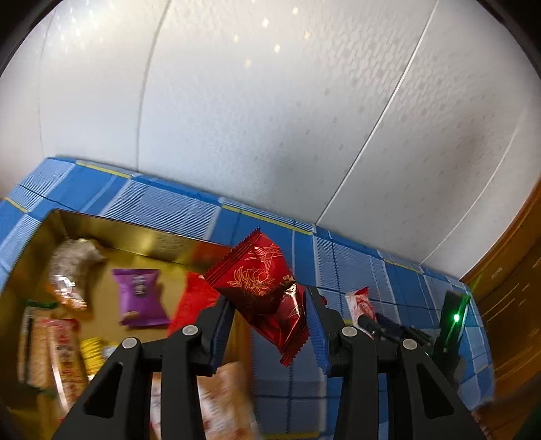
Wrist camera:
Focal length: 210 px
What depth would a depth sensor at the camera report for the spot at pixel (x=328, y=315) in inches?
3.4 inches.
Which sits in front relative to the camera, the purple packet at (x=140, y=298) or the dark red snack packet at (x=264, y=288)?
The dark red snack packet.
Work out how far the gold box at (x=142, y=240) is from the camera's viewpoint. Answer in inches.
9.2 inches.
